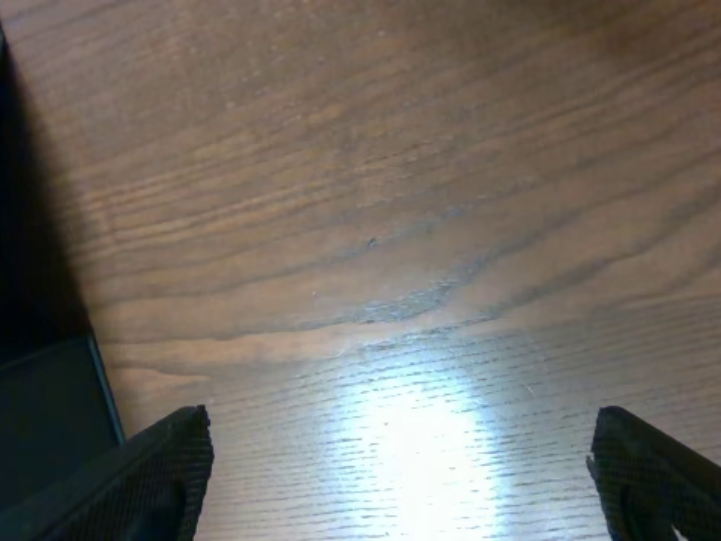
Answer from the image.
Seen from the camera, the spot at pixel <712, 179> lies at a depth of 0.186 m.
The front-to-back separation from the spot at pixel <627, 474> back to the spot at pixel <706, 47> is 0.093 m.
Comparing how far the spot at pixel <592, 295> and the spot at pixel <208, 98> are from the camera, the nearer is the spot at pixel <592, 295>.
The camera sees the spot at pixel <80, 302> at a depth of 0.292 m.
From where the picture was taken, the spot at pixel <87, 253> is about 0.284 m away.
